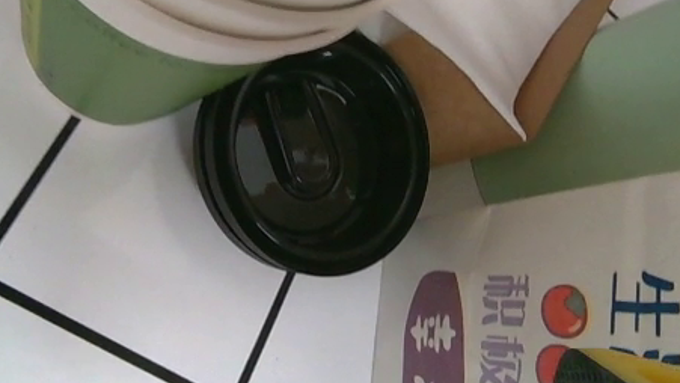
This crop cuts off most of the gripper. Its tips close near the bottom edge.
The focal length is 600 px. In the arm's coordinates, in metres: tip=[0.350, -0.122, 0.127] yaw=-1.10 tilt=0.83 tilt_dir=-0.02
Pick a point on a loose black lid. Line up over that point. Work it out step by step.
Loose black lid: pixel (312, 157)
Spot straight below the gripper: (96, 341)
Gap right in the image ≈ 0.072 m
Gap up in the image ≈ 0.067 m
Image right, in the arm's axes = (cos(yaw), sin(yaw)) = (cos(-1.10), sin(-1.10)) = (0.454, -0.891)
Image up, in the arm's axes = (-sin(yaw), cos(yaw)) = (0.891, 0.454)
Move = gap right × image right + gap up × image up = 0.072 × (0.454, -0.891) + 0.067 × (0.891, 0.454) = (0.092, -0.034) m
New position = tip + move = (0.350, -0.122) + (0.092, -0.034) = (0.442, -0.156) m
Length of the move = √(0.092² + (-0.034)²) = 0.098 m
Lined up already (within 0.02 m)? 0.098 ≥ 0.02, so no
